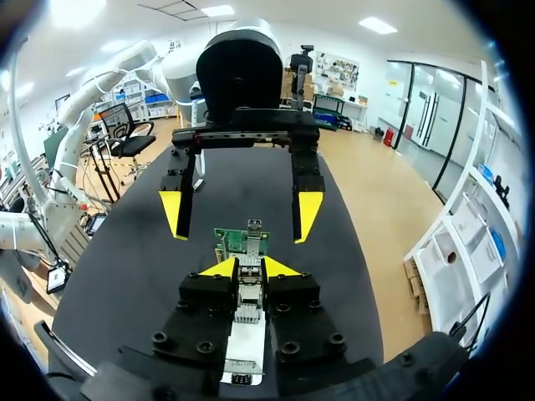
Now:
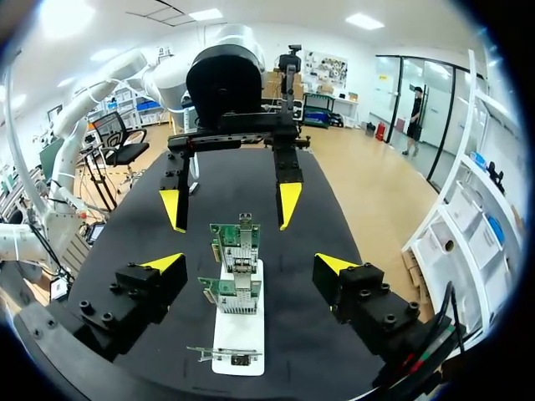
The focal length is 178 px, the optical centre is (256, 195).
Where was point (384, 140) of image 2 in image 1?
[392, 146]
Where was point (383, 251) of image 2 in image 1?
[385, 258]
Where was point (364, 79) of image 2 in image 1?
[374, 84]
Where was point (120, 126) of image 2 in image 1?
[127, 118]
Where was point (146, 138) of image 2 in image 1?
[153, 131]
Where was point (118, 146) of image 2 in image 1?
[124, 138]
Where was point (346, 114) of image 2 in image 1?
[355, 118]
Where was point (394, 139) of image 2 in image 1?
[402, 146]
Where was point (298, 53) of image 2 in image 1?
[310, 54]
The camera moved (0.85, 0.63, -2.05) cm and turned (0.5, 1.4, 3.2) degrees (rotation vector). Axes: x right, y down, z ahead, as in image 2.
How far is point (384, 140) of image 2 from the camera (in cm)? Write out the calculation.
Same point in image 1: (392, 146)
Lens distortion: too large to triangulate
Depth ~ 316.5 cm
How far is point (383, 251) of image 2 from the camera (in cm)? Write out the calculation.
Same point in image 1: (385, 258)
Lens distortion: too large to triangulate
Depth ~ 111.6 cm
